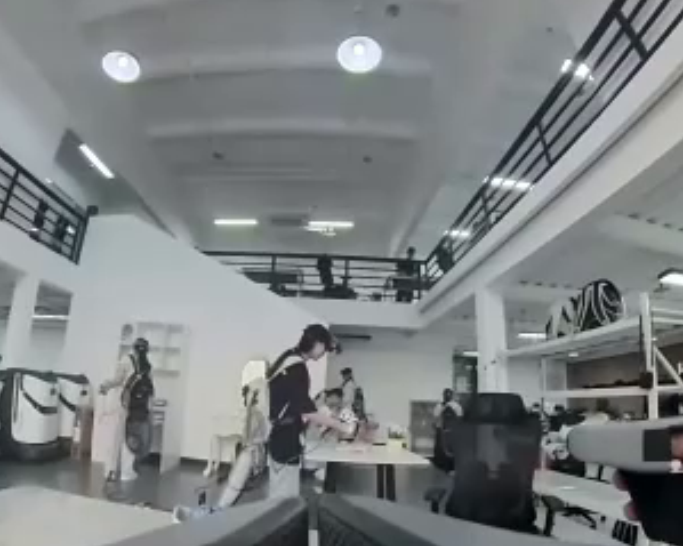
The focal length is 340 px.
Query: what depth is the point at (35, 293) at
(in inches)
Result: 140.9 inches
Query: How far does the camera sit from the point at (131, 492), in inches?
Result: 99.0 inches
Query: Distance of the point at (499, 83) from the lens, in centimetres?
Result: 504.8 centimetres
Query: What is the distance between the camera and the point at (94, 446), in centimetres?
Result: 320.4 centimetres
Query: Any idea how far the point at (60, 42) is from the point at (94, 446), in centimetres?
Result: 568.9 centimetres
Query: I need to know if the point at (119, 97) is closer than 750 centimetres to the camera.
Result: yep
